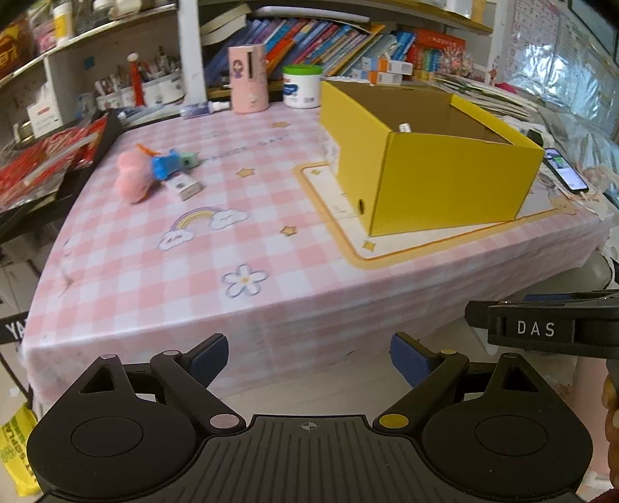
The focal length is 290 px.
Between the yellow cardboard box at column 445, row 182 and the blue toy at column 165, row 166, the nearer to the camera turns out to be the yellow cardboard box.
Ranking the pink cylinder at column 248, row 79 and the small white block at column 187, row 187 by depth, the farther comes out as the pink cylinder.
Of the green-lidded white jar at column 302, row 85 and the surface at column 121, row 339, the lower depth value goes to the surface at column 121, row 339.
